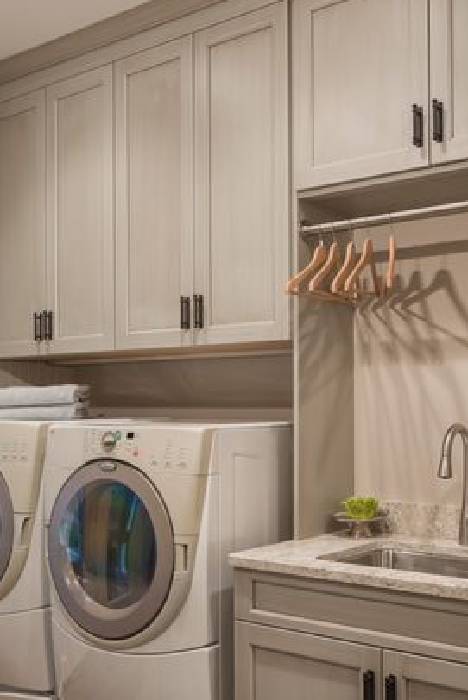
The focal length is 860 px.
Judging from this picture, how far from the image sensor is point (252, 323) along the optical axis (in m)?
2.77

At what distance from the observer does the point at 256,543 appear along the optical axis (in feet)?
8.52

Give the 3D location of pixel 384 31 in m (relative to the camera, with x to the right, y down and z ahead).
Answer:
(0.43, -0.91, 2.46)

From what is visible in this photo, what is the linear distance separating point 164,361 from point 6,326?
696 millimetres

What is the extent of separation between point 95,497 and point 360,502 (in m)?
0.83

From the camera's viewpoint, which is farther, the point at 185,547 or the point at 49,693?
the point at 49,693

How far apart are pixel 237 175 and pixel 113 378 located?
4.09 ft

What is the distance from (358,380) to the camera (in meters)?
2.87

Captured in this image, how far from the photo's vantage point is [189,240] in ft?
9.68

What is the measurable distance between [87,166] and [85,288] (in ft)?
1.53

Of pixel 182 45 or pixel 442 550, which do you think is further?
pixel 182 45

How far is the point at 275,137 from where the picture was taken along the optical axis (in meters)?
2.72

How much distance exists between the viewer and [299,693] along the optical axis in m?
2.21

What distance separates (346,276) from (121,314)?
3.14ft

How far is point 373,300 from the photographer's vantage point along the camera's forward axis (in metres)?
2.84

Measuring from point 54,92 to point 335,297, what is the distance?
156 centimetres

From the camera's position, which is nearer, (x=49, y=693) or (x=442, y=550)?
(x=442, y=550)

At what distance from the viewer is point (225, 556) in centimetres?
248

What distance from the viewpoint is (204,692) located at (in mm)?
2398

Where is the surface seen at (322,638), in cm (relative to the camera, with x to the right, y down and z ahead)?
(23, 74, 216)

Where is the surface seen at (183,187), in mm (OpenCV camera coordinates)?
(-170, -558, 2974)
